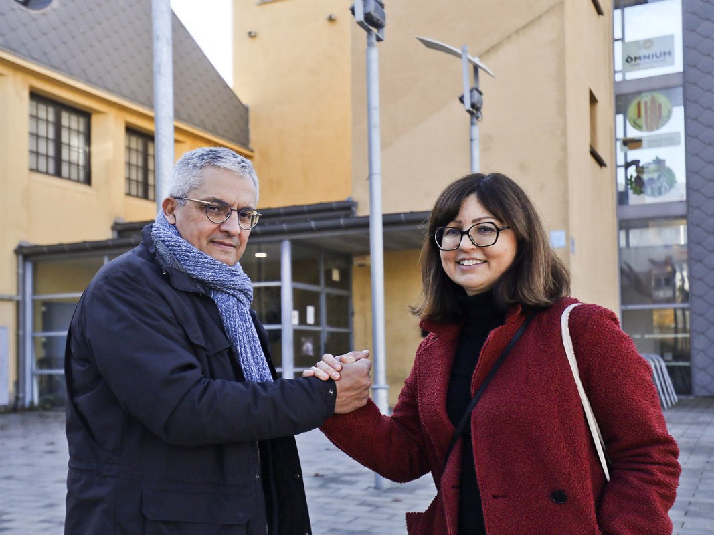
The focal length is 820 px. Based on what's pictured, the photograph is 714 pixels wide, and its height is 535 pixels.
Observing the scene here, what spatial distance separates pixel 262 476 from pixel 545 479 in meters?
0.80

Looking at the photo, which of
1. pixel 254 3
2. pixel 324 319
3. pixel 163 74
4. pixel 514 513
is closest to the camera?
pixel 514 513

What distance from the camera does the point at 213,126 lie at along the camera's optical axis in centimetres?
2124

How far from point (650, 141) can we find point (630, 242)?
2.30 metres

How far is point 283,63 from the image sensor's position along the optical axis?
21.5 metres

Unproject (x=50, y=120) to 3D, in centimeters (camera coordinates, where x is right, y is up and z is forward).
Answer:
(-661, 317, 1778)

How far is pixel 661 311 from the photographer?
18.1 m

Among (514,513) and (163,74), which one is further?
(163,74)

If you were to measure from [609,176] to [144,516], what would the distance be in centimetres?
1721

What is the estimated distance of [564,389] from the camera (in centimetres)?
212

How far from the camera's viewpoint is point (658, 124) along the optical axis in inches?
726

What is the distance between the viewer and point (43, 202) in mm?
17362

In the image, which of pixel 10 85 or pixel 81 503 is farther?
pixel 10 85

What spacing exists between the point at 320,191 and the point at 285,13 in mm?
4731

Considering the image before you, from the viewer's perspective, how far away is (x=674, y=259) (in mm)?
18091

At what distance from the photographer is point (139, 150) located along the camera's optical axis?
20.1 meters

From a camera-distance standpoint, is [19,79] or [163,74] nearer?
[163,74]

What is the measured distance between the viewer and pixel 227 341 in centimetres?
231

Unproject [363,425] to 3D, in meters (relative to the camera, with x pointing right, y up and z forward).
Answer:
(0.02, -0.49, 2.58)

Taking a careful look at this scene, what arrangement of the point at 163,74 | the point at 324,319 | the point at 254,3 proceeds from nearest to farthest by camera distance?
the point at 163,74, the point at 324,319, the point at 254,3

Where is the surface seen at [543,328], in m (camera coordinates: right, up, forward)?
(0.50, -0.16, 2.23)

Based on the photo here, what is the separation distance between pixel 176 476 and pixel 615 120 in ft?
60.1

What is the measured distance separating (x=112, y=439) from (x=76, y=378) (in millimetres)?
214
